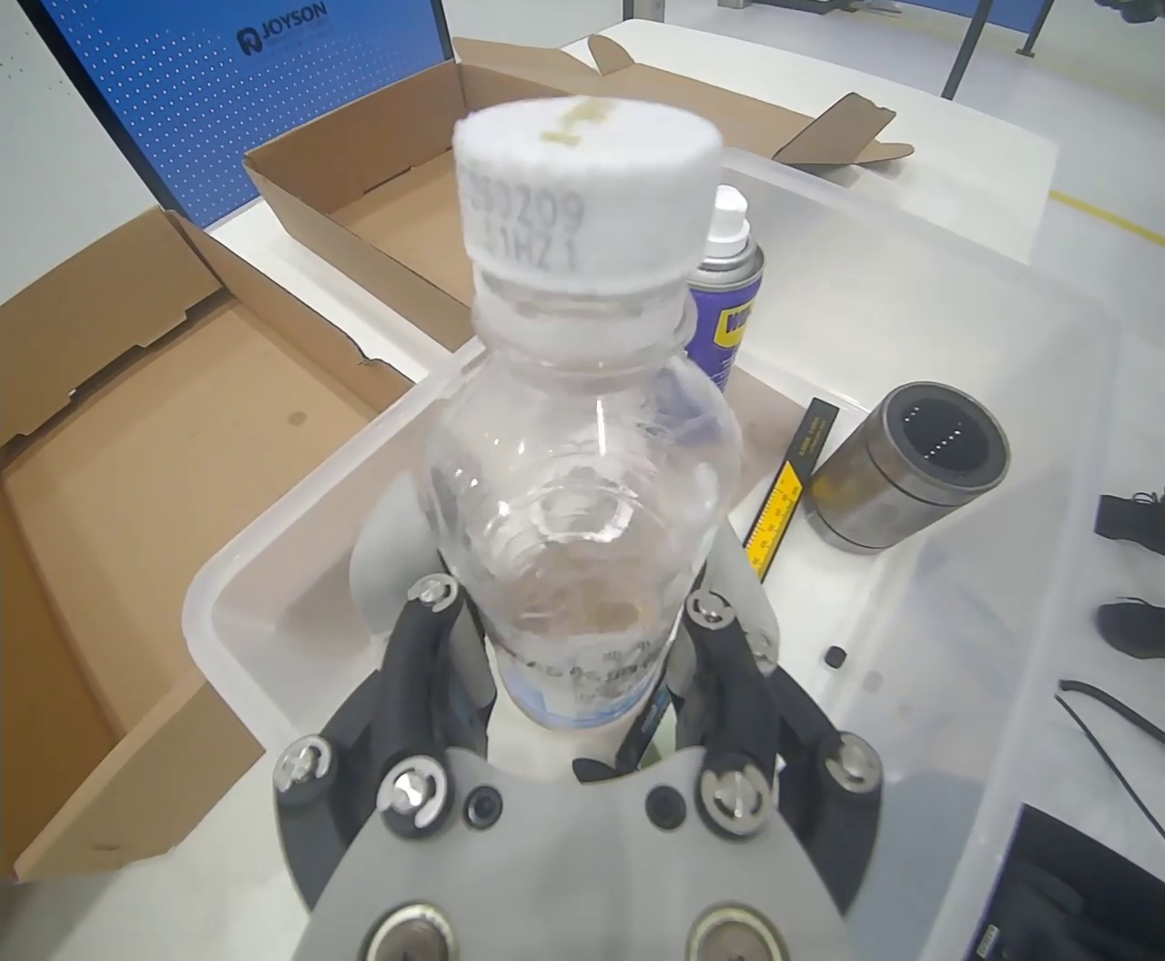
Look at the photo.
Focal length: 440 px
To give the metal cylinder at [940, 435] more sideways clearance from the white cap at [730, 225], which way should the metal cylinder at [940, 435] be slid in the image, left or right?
Right
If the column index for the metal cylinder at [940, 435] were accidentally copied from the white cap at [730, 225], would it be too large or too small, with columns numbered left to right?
Too small
